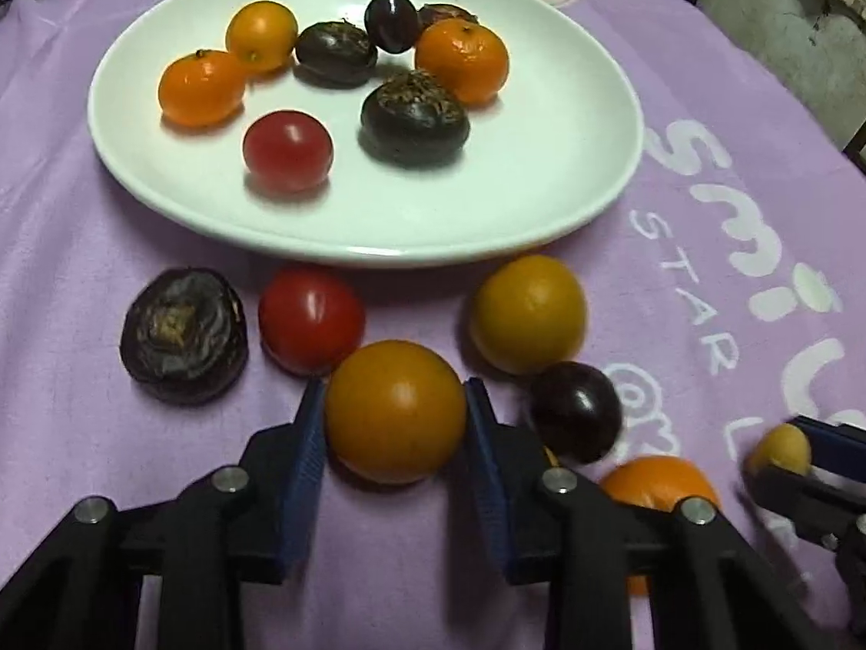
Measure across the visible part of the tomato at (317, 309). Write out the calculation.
Physical size ≈ 2.9 cm
Edges: (271, 356), (345, 282)
Apparent size = √((345 − 271)² + (356 − 282)²) = 105 px
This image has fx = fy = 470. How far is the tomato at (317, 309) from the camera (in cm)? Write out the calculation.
Depth = focal length × physical size ÷ apparent size = 470 × 2.9 ÷ 105 = 13.0 cm
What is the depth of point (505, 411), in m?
0.135
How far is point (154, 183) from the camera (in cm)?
13.7
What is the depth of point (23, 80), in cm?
21.2
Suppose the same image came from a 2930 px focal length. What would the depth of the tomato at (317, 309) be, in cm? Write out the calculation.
Depth = focal length × physical size ÷ apparent size = 2930 × 2.9 ÷ 105 = 80.9 cm
